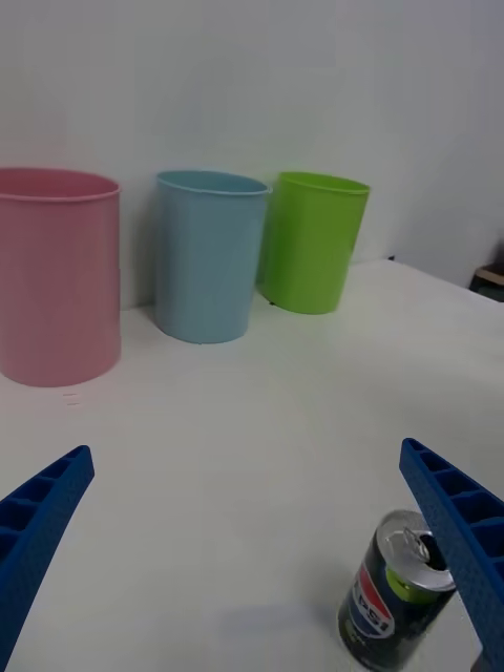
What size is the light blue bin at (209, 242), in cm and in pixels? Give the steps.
Actual size ≈ 26.5 cm
Edge pixels: (210, 343), (213, 173)
Size in the image = √((213 − 210)² + (343 − 173)²) = 170 px
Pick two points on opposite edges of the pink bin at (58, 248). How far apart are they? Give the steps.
Actual size ≈ 26.7 cm
Edge pixels: (60, 170), (60, 384)
Size in the image = 384 − 170 = 214 px
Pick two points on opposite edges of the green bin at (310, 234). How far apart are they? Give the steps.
Actual size ≈ 26.6 cm
Edge pixels: (288, 309), (325, 175)
Size in the image = √((325 − 288)² + (309 − 175)²) = 139 px
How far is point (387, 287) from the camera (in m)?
0.940
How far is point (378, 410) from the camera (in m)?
0.531
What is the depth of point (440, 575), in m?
0.234
